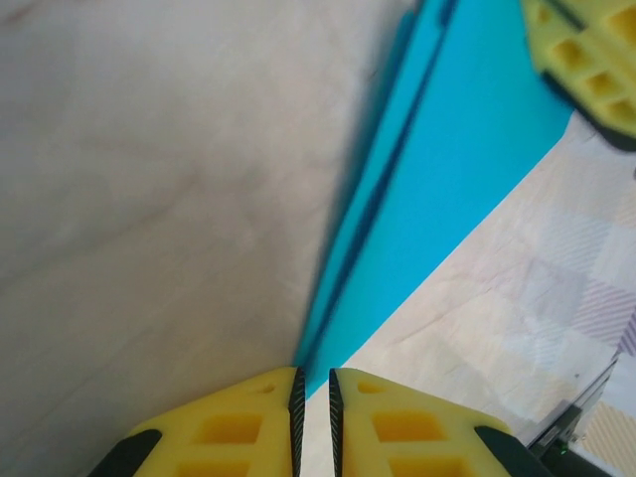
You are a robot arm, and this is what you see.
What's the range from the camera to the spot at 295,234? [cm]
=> 7.8
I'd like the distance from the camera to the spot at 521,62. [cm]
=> 11.0
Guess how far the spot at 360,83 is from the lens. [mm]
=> 76
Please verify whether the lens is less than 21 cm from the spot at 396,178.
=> Yes
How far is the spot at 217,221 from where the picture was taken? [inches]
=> 2.6
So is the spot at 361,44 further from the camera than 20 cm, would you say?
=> No
